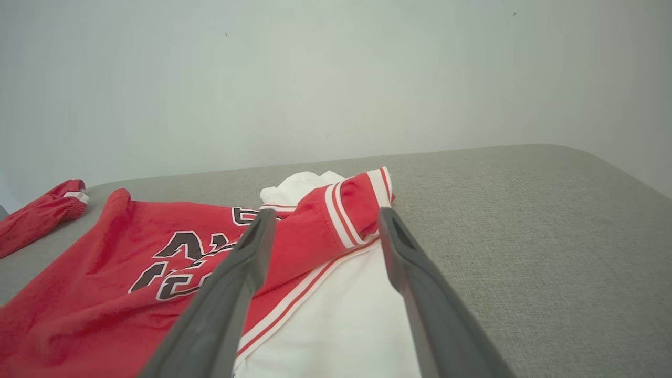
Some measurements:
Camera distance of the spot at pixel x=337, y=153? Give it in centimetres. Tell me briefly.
It's 62.2 cm away.

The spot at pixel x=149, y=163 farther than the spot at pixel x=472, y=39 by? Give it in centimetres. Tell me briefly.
My estimate is 22.8 cm.

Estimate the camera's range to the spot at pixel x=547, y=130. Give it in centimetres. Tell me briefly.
53.4 cm or so.

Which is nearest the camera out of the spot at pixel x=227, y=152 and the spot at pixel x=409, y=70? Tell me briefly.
the spot at pixel x=409, y=70

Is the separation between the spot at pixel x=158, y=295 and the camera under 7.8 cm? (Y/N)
N

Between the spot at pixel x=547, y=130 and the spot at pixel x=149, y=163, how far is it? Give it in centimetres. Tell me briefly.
Straight line: 98.2 cm.

